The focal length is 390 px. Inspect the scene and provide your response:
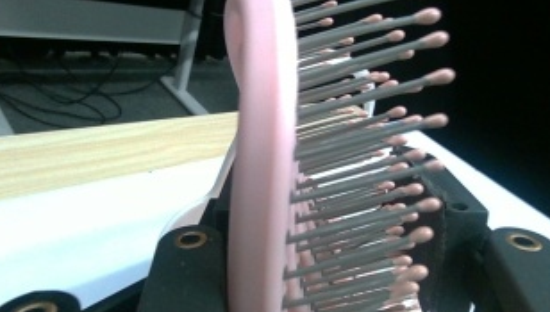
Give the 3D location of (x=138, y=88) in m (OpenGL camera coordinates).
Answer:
(-0.608, 0.304, -1.771)

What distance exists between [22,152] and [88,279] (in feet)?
0.494

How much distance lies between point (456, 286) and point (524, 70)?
3.929 ft

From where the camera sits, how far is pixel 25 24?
51.81 inches

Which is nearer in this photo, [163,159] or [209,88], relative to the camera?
[163,159]

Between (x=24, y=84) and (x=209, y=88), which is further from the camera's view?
(x=209, y=88)

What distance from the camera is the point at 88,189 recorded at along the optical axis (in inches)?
10.60

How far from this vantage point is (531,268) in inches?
2.44

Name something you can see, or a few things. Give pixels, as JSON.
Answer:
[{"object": "hairbrush", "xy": [265, 161]}]

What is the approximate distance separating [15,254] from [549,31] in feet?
4.025

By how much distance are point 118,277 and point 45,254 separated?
4.2 centimetres

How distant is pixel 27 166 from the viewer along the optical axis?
0.300 metres

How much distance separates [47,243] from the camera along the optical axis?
227mm

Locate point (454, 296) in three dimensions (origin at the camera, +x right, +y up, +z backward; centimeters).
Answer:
(3.7, -2.9, -7.8)

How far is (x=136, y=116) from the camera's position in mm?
1588

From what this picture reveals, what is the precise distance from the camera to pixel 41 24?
4.419ft

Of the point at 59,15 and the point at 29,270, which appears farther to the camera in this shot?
the point at 59,15

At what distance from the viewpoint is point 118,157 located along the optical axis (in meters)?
0.337
